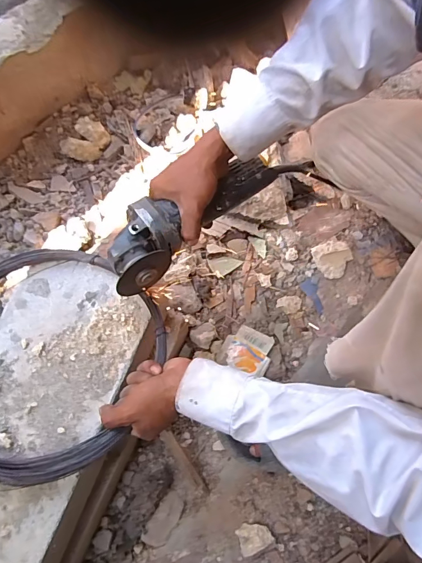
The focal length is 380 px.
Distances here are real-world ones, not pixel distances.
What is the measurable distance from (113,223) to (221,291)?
0.811 ft

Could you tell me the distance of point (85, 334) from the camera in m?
0.49

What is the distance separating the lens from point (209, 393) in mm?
382

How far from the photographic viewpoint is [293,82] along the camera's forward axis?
1.397 ft

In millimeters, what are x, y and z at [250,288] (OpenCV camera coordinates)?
(73, 19, 684)

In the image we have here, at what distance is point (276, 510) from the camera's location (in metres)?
0.52

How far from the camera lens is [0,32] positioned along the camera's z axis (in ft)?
2.25

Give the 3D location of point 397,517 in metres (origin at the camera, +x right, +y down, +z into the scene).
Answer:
(0.144, 0.183, 0.272)

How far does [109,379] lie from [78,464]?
10.6 cm

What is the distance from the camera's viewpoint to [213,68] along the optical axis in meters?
0.90

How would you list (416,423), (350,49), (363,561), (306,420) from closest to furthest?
(416,423) < (306,420) < (350,49) < (363,561)

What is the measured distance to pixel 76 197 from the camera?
2.507ft

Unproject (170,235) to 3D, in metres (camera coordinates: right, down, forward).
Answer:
(-0.050, -0.054, 0.483)

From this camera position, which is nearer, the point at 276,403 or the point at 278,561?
the point at 276,403

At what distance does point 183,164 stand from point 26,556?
48.0cm

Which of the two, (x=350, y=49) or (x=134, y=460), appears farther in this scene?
(x=134, y=460)

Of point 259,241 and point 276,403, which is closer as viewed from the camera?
point 276,403

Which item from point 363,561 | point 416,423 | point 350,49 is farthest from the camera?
point 363,561

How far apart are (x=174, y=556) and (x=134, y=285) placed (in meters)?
0.39

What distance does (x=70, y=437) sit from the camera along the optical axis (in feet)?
1.43

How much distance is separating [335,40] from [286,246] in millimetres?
372

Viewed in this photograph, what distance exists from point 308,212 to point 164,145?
0.33 meters

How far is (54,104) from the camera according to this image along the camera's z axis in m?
0.79
